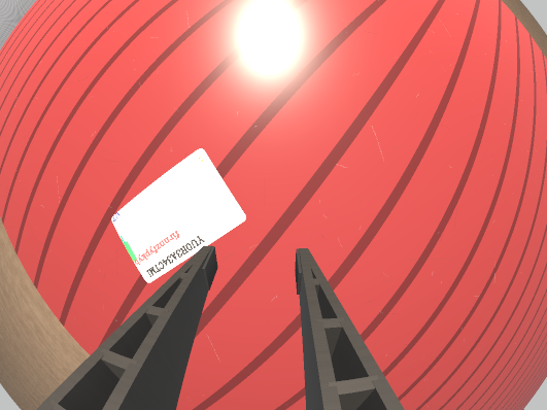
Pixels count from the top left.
Getting the fingertips onto the card requires moving 5.4 cm to the left, 0.0 cm up and 4.0 cm forward.
The off-center distance of the surface at <385, 158> from the gripper centerline is 8.2 cm to the right.
The approach-axis offset between the TCP and the surface at <46, 235> is 2.5 cm.
Relative to the gripper, the surface at <46, 235> is on the left.
To line the gripper up with the surface at <368, 197>, it should move 6.8 cm to the right and 1.0 cm up.
The surface at <385, 158> lies ahead of the gripper tips, along the gripper axis, by 6.1 cm.
Along the gripper's pointing direction, the surface at <368, 197> lies ahead of the fingertips by 5.0 cm.
